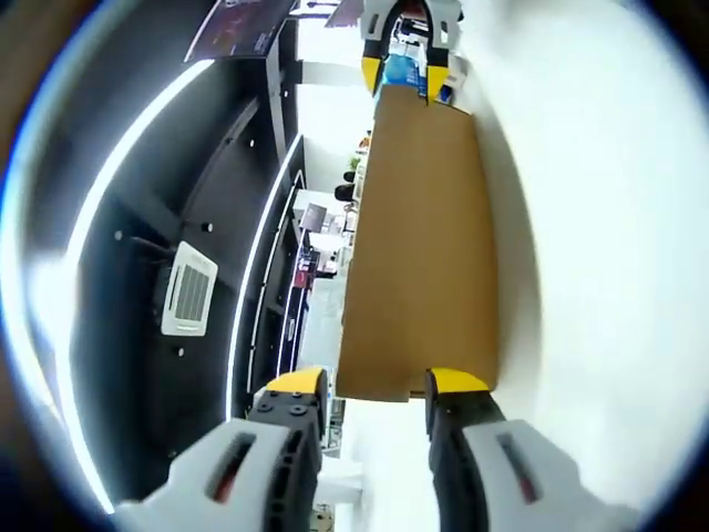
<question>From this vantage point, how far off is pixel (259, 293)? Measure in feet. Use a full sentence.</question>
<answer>In camera coordinates, pixel (259, 293) has a depth of 15.1 feet.</answer>
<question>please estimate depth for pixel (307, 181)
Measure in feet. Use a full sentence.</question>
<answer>Relative to the camera, pixel (307, 181) sits at a depth of 19.0 feet.</answer>
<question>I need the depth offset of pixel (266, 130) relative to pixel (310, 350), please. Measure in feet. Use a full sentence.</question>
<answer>Pixel (266, 130) sits deeper in the scene than pixel (310, 350), by 7.5 feet.</answer>
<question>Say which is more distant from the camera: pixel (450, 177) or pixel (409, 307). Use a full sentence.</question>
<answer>Comparing how far pixel (450, 177) and pixel (409, 307) are from the camera, the farther is pixel (450, 177).</answer>
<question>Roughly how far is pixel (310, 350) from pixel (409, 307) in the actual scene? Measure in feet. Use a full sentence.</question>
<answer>The actual distance between pixel (310, 350) and pixel (409, 307) is close to 3.5 feet.</answer>
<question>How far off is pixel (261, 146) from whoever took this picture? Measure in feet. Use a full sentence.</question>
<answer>In camera coordinates, pixel (261, 146) has a depth of 11.2 feet.</answer>
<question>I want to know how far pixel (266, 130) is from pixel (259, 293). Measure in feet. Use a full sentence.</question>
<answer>A string stretched from pixel (266, 130) to pixel (259, 293) would measure 10.8 feet.</answer>
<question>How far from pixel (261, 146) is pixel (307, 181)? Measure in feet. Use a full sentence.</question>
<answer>The Euclidean distance from pixel (307, 181) to pixel (261, 146) measures 7.8 feet.</answer>
